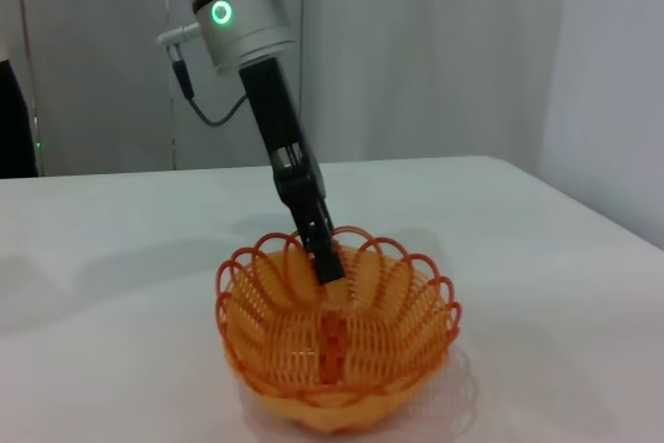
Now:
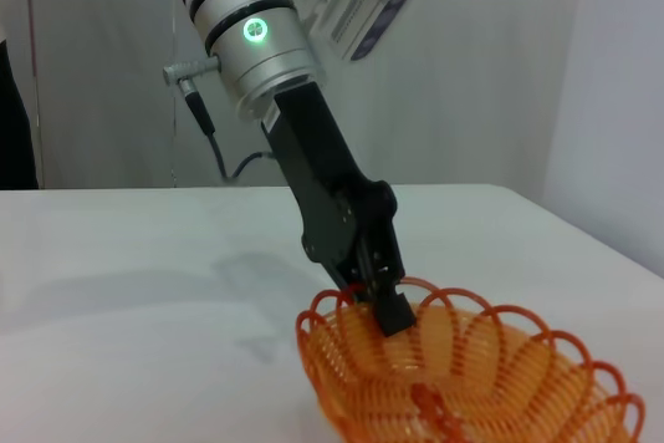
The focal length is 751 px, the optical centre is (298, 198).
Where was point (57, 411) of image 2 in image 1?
[38, 402]
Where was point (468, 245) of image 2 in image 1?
[459, 219]
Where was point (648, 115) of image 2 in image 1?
[640, 80]
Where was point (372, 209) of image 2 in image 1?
moved
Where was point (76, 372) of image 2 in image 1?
[58, 362]
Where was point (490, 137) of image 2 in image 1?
[486, 107]
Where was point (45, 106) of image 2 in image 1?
[41, 91]
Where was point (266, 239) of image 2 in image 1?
[255, 220]
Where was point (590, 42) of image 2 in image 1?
[580, 7]
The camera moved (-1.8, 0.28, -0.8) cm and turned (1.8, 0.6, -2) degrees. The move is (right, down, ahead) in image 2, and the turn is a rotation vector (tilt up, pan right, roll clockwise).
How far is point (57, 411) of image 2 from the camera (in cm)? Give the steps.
Match in image 1: (38, 402)
Lens distortion: small
Corrected for the turn = (38, 402) rotated by (-1.8, -0.6, 2) degrees = (19, 419)
Shift in x = 19 − 57 = -38 px
Pixels from centre = 19 − 298 = -279 px
Depth = (focal length × move right − pixels from centre × move ahead) / shift = (751 × (-1.8) − (-279) × (-0.8)) / (-38) = (-1351.8 − 223.2) / (-38) = -1575 / (-38) = 41.4 cm
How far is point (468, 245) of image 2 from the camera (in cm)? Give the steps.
Match in image 1: (459, 219)
Lens distortion: small
Corrected for the turn = (459, 219) rotated by (-1.8, -0.6, 2) degrees = (450, 248)
Shift in x = 450 − 468 = -18 px
Pixels from centre = 450 − 298 = 152 px
Depth = (focal length × move right − pixels from centre × move ahead) / shift = (751 × (-1.8) − 152 × (-0.8)) / (-18) = (-1351.8 − (-121.6)) / (-18) = -1230.2 / (-18) = 68.3 cm
